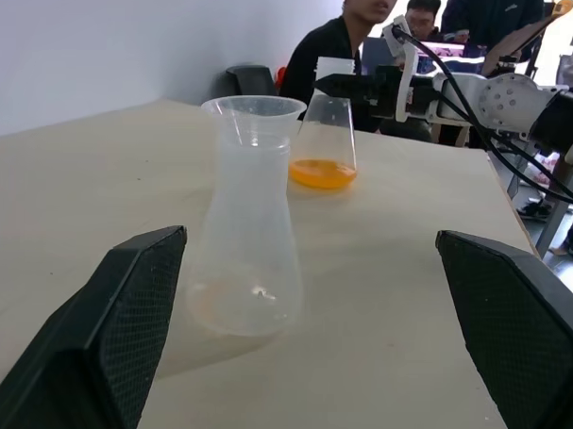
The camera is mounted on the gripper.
camera to the surface at <508, 87> distance pls
A: 1234 mm
B: 812 mm
C: 351 mm
D: 534 mm
Answer: C: 351 mm
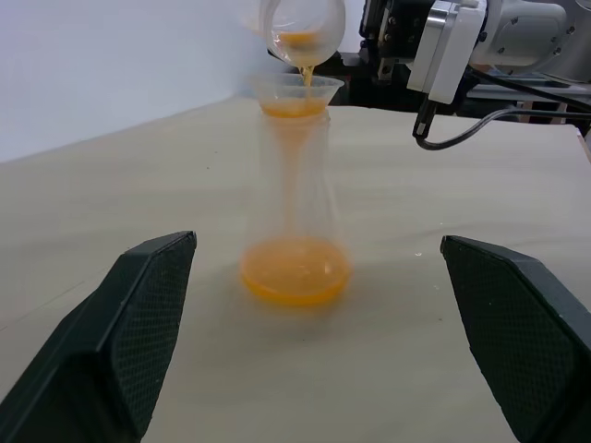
camera to the surface at <567, 410> distance pls
A: 40 mm
B: 28 mm
C: 58 mm
D: 19 mm
Answer: C: 58 mm
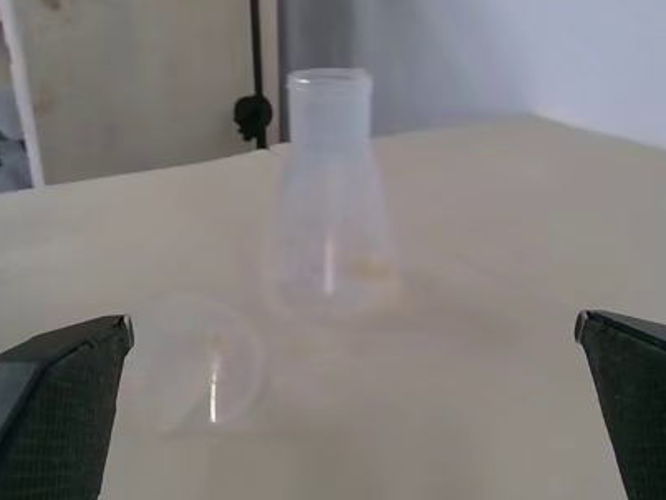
camera to the funnel at <212, 373> distance pls
A: 543 mm
B: 301 mm
Answer: B: 301 mm
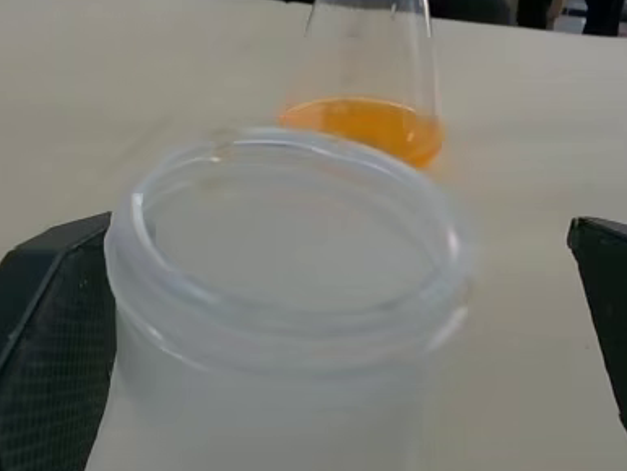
camera to the bottle at <372, 13> distance pls
A: 410 mm
B: 282 mm
Answer: B: 282 mm
